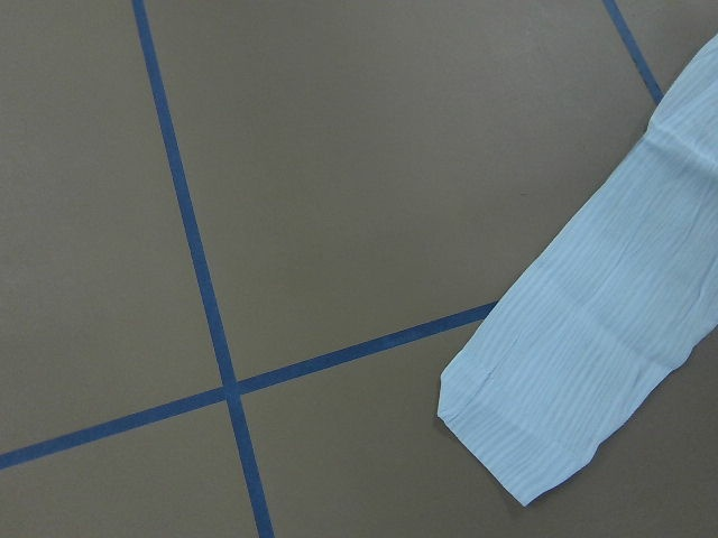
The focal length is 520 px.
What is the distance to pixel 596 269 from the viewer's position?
0.400 metres

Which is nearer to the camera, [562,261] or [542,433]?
[542,433]

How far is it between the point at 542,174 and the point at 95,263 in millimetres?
358

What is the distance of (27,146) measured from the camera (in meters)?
0.423

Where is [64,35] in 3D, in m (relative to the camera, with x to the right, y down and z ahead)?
(-0.255, -0.205, 0.449)

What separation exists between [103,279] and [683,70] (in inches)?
20.05

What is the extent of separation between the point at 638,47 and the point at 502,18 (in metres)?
0.121

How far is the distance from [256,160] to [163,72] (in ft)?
0.381

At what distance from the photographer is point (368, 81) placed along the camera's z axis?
44.1cm

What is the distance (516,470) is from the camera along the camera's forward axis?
363mm

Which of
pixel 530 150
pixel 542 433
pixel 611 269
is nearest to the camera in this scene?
pixel 542 433

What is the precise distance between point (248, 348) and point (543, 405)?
0.218 m

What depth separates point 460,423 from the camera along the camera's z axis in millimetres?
369

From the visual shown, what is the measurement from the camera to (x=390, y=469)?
1.198ft

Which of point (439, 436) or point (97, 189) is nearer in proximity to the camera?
point (439, 436)

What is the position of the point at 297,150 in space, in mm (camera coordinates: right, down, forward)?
(-50, -99, 424)

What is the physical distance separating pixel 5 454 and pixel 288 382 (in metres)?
0.204

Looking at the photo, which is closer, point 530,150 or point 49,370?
point 49,370

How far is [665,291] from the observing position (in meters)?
0.396

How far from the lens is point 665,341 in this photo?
0.386 m

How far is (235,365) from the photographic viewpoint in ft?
1.252

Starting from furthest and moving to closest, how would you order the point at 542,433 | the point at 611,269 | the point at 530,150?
the point at 530,150 > the point at 611,269 > the point at 542,433

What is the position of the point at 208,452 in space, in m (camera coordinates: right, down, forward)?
(-0.106, 0.127, 0.366)
